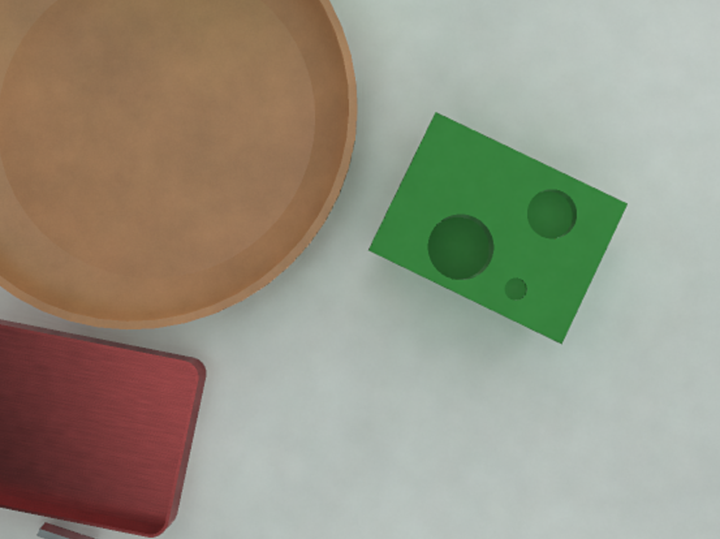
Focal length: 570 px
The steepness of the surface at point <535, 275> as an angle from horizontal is 0°.
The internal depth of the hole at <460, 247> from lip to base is 18 mm.
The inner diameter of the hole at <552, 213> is 26 mm.
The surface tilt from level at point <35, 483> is 0°.
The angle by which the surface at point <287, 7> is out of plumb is 62°.
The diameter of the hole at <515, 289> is 11 mm.
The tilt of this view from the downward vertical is 5°.
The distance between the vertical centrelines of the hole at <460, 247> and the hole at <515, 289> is 35 mm.
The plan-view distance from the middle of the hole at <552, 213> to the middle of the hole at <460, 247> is 50 mm.
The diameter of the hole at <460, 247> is 34 mm.
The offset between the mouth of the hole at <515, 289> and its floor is 3 mm.
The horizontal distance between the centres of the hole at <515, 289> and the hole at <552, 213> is 43 mm.
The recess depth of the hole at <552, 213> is 9 mm.
